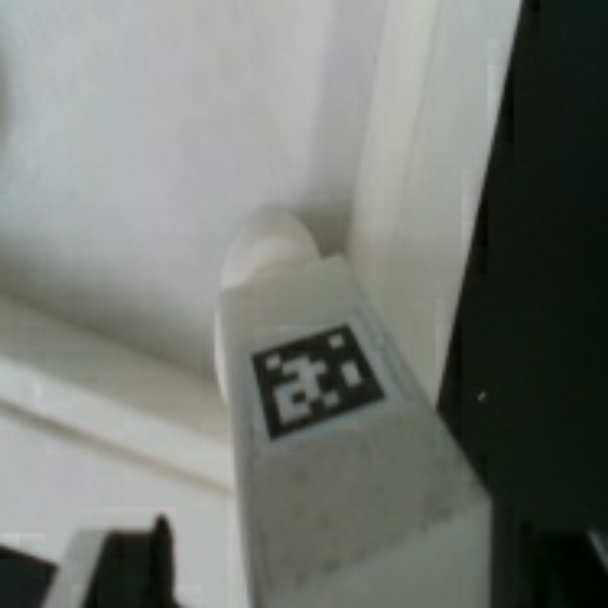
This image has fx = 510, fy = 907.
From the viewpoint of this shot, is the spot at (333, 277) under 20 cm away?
Yes.
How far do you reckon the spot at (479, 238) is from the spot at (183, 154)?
9.5 cm.
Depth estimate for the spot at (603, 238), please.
17.2 cm.
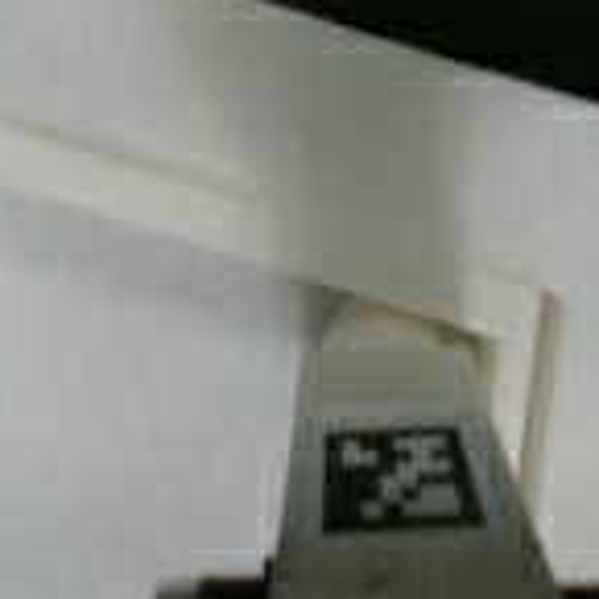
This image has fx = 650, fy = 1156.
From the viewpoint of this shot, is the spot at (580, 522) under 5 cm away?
No.
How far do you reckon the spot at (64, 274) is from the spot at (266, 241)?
5.8 cm.
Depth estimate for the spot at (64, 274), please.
15.5 cm.
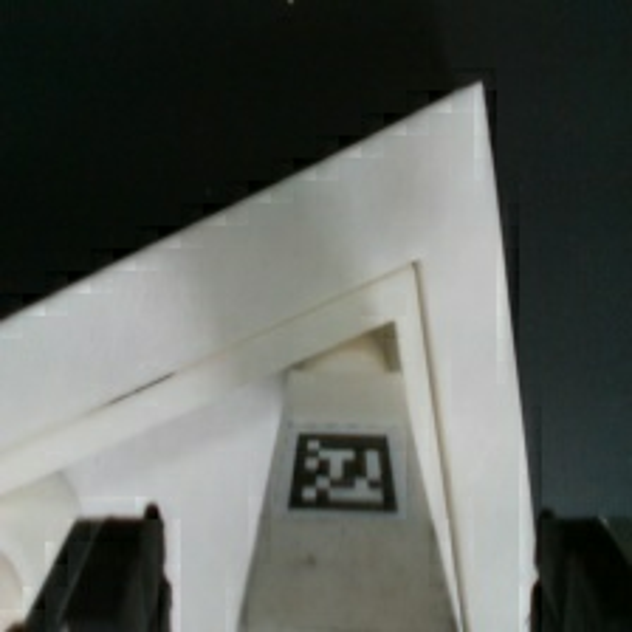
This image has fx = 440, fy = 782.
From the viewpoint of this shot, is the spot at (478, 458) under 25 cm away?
Yes.
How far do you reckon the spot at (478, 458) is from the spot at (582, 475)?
5.3 cm.
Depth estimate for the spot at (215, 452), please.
15.4 cm.
